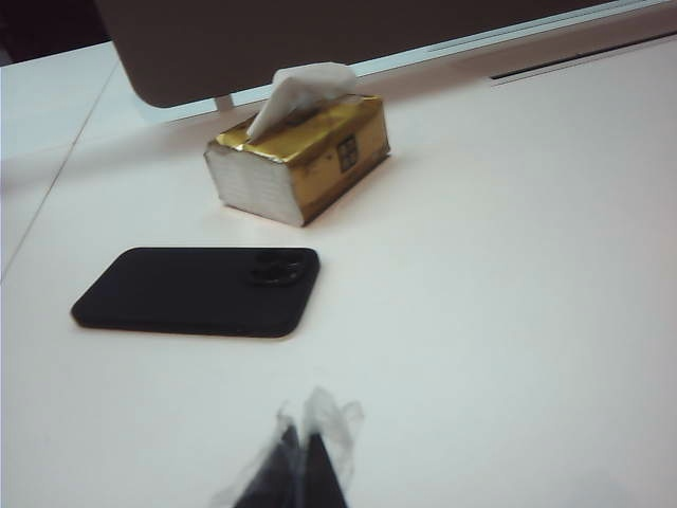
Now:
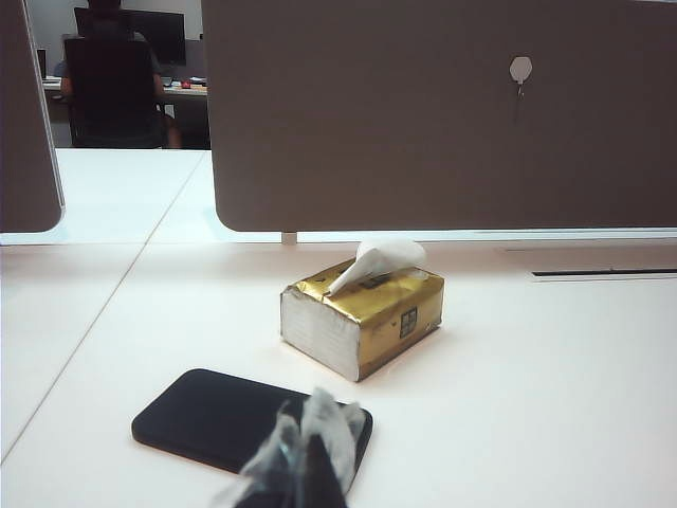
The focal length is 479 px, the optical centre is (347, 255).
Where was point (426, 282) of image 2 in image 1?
[361, 105]
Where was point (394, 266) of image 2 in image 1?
[321, 95]
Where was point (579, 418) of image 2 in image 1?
[535, 208]
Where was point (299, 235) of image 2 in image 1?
[234, 97]
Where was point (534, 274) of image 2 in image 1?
[493, 78]
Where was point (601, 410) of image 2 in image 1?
[559, 194]
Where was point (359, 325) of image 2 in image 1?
[286, 164]
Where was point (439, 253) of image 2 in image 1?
[388, 80]
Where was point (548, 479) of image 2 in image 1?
[500, 271]
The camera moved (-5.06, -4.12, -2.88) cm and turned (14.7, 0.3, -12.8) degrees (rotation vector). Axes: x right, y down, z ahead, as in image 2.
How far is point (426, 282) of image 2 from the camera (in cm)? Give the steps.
Match in image 1: (361, 105)
Lens distortion: small
With the camera's turn undone = (361, 105) rotated by (-14.7, -0.3, 12.8) degrees = (376, 238)
Parallax in x = 376 - 426 = -50 px
Pixels from centre = 376 - 347 = 29 px
Depth = (focal length · move right - pixels from centre · move ahead) / parallax = (479 · (-5.06) - 29 · (-2.88)) / (-50) = (-2423.74 - (-83.52)) / (-50) = -2340.22 / (-50) = 46.8 cm
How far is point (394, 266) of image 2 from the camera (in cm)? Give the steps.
Match in image 1: (321, 95)
Lens distortion: small
With the camera's turn undone = (321, 95) rotated by (-14.7, -0.3, 12.8) degrees = (341, 221)
Parallax in x = 341 - 394 = -53 px
Pixels from centre = 341 - 347 = -6 px
Depth = (focal length · move right - pixels from centre · move ahead) / parallax = (479 · (-5.06) - (-6) · (-2.88)) / (-53) = (-2423.74 - 17.28) / (-53) = -2441.02 / (-53) = 46.1 cm
